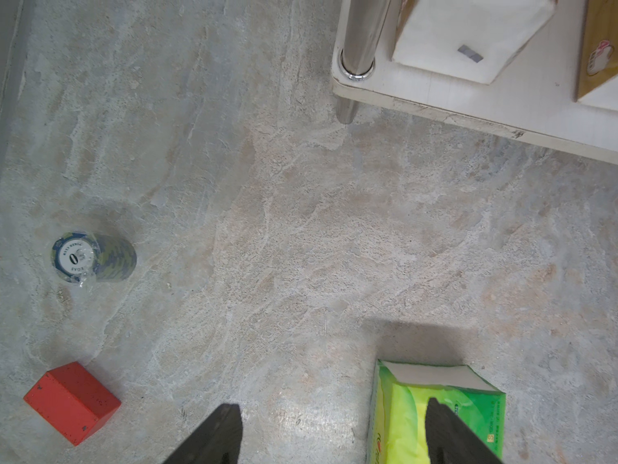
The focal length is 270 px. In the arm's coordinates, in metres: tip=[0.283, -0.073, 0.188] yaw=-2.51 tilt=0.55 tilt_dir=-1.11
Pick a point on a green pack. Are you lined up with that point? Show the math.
Green pack: at (407, 384)
Where the gripper would land: (317, 325)
Gap right in the image ≈ 0.070 m
Gap up in the image ≈ -0.035 m
Image right, in the arm's axes = (cos(yaw), sin(yaw)) = (cos(-2.51), sin(-2.51)) = (-0.807, -0.590)
Image up, in the arm's axes = (-sin(yaw), cos(yaw)) = (0.590, -0.807)
Move = gap right × image right + gap up × image up = 0.070 × (-0.807, -0.590) + (-0.035) × (0.590, -0.807) = (-0.077, -0.013) m
New position = tip + move = (0.283, -0.073) + (-0.077, -0.013) = (0.206, -0.086) m
Distance to move = √((-0.077)² + (-0.013)²) = 0.078 m
Lined up (within 0.02 m)? 0.078 ≥ 0.02, so no
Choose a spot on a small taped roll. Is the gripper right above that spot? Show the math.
Small taped roll: at (85, 254)
Where the gripper would land: (317, 325)
Gap right in the image ≈ -0.184 m
Gap up in the image ≈ 0.062 m
Image right, in the arm's axes = (cos(yaw), sin(yaw)) = (cos(-2.51), sin(-2.51)) = (-0.807, -0.590)
Image up, in the arm's axes = (-sin(yaw), cos(yaw)) = (0.590, -0.807)
Move = gap right × image right + gap up × image up = -0.184 × (-0.807, -0.590) + 0.062 × (0.590, -0.807) = (0.185, 0.059) m
New position = tip + move = (0.283, -0.073) + (0.185, 0.059) = (0.468, -0.014) m
Distance to move = √(0.185² + 0.059²) = 0.194 m
Lined up (within 0.02 m)? 0.194 ≥ 0.02, so no
